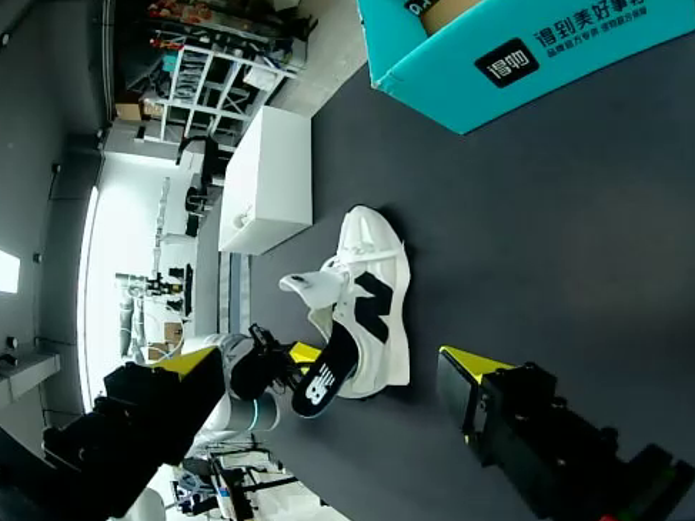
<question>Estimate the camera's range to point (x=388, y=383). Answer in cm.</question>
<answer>41.1</answer>
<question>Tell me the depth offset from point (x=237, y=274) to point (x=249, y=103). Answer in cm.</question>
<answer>267.2</answer>
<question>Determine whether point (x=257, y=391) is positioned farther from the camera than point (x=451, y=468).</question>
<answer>yes</answer>
